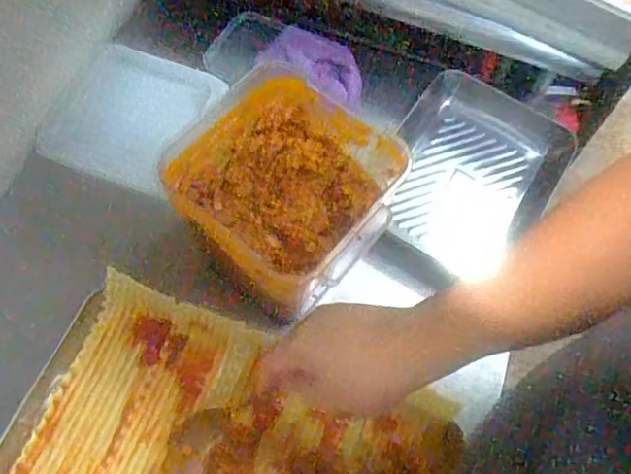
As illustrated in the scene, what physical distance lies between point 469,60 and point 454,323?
0.407 m

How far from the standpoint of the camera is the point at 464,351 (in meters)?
0.405

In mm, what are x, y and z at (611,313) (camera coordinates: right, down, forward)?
(185, 48, 366)

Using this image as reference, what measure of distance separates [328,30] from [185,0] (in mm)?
186

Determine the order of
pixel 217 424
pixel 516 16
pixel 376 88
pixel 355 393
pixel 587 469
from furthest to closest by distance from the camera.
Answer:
pixel 376 88 > pixel 516 16 > pixel 217 424 > pixel 355 393 > pixel 587 469

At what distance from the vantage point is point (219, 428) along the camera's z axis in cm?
54.4

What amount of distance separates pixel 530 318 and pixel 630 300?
0.196ft

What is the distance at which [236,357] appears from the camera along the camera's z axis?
0.591m

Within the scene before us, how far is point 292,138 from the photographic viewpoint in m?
0.556

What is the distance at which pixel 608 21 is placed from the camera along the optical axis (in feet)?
2.045

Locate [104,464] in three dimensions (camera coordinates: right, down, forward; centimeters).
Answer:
(-19.5, 21.0, 54.0)

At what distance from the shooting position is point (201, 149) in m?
0.544

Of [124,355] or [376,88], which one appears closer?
[124,355]

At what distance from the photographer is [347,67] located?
72.3 centimetres

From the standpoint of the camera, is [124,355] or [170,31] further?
[170,31]

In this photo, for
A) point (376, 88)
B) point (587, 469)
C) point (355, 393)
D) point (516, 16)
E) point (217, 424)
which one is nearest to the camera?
point (587, 469)

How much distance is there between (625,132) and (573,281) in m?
1.389

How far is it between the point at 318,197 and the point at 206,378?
21.3cm

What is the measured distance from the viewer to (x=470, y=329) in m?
0.405

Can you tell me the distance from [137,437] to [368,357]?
26.6 centimetres

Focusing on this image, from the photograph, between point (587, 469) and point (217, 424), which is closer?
point (587, 469)

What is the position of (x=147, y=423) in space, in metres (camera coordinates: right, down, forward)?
(-0.162, 0.180, 0.562)

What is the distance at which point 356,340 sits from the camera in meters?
0.432
